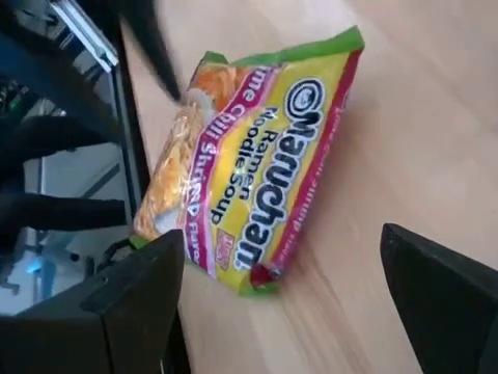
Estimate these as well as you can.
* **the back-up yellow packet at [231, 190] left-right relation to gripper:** left
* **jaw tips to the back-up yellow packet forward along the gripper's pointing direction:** 6.5 cm
